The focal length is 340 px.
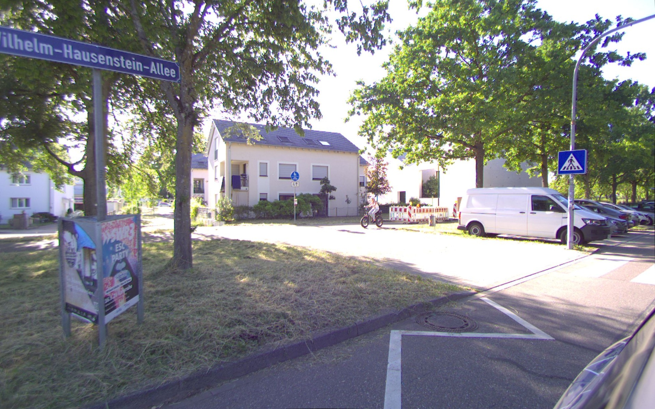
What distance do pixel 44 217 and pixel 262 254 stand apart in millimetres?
44378

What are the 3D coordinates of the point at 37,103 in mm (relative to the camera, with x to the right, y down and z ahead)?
(-12214, -3998, 14465)

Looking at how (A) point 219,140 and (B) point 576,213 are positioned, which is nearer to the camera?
(B) point 576,213

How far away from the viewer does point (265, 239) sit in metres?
12.7

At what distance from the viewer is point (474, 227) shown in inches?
577

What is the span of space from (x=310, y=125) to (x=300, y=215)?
24.7 m

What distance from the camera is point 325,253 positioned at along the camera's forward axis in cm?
891

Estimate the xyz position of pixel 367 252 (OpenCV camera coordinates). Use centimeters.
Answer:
(129, 145, 991)

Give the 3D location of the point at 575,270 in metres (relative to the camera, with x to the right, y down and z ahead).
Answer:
(5.56, 1.49, 7.48)

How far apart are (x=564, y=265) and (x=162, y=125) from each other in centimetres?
1776

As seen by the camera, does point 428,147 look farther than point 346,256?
Yes

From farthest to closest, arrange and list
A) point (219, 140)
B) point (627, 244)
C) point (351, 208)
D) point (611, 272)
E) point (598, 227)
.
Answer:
point (351, 208), point (219, 140), point (627, 244), point (598, 227), point (611, 272)

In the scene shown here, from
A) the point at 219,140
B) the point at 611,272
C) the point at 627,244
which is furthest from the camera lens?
the point at 219,140

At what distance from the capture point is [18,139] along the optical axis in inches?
632

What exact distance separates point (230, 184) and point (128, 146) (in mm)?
12305

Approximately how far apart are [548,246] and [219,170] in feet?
95.2

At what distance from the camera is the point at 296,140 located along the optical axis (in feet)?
115

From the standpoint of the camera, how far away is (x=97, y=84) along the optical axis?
296 centimetres

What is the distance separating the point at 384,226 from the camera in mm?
18433

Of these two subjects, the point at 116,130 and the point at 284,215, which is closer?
the point at 116,130

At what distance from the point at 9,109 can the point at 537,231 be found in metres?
22.0

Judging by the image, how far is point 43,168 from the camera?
66.6ft

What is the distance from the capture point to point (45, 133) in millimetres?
14047
